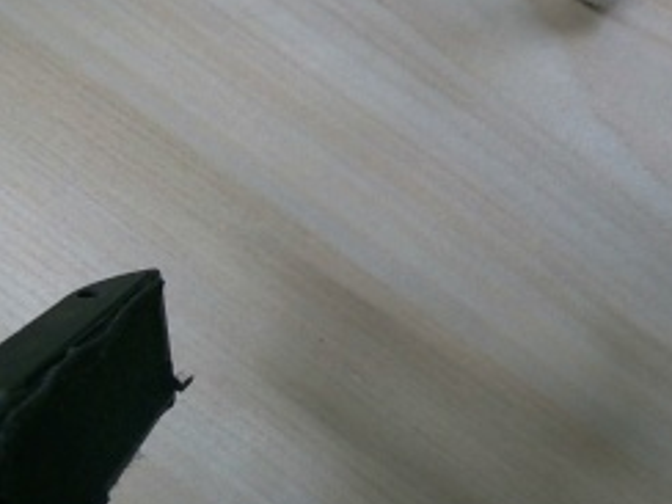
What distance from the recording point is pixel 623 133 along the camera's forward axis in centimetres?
11.7

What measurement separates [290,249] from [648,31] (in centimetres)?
8.7

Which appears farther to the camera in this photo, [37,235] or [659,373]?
[37,235]

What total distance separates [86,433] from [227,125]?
74mm

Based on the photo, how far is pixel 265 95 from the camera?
12.8 centimetres

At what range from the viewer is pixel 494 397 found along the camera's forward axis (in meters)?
0.117

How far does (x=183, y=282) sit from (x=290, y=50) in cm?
5.3

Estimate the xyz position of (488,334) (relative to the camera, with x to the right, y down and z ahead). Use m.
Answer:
(0.031, 0.017, 0.118)

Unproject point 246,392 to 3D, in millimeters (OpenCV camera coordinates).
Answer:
(-18, 29, 124)

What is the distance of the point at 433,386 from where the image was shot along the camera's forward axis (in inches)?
4.68

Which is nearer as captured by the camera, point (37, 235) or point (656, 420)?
point (656, 420)

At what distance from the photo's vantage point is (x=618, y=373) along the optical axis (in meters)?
0.114

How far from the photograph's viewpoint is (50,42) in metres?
0.136

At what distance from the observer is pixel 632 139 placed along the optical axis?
4.59 inches

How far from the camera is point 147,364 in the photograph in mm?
86

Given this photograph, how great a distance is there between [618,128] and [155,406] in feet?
0.328

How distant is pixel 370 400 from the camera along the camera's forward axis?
0.121 meters

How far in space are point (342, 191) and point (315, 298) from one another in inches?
0.90

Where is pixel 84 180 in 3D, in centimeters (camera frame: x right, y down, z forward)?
(-5.3, -1.5, 13.3)

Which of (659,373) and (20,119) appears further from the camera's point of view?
(20,119)

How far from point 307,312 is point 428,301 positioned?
2.5cm
